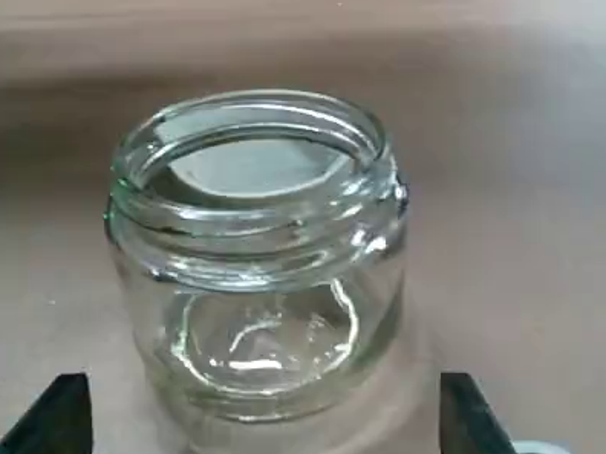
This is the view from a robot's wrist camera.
I'd like the distance from the camera to point (600, 0). about 50.1 centimetres
Let me know whether point (129, 11) is farther from the camera than 30 centimetres. Reply YES or NO. YES
Camera-to-point (225, 61) range? about 41.7 centimetres
Of point (380, 288) and point (319, 370), which sits deeper in the scene? point (380, 288)
How far does the camera sit from point (516, 309)? about 19.9 centimetres
